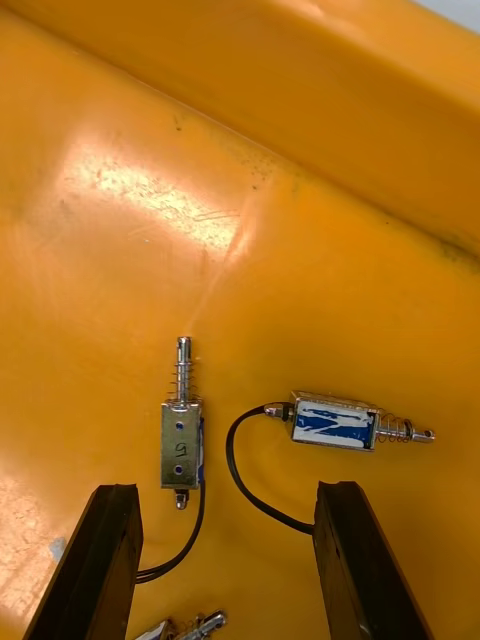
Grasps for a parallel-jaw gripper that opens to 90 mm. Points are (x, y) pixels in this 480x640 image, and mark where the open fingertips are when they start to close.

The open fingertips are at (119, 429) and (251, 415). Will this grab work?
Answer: Yes

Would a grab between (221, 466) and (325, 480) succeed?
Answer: No

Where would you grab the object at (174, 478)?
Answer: [[137, 432], [233, 434]]

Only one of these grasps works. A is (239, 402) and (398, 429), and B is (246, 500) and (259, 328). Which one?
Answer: A

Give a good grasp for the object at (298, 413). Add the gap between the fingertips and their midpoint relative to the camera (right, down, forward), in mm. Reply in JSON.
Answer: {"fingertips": [[314, 468], [321, 363]], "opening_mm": 40, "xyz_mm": [33, 40, 148]}

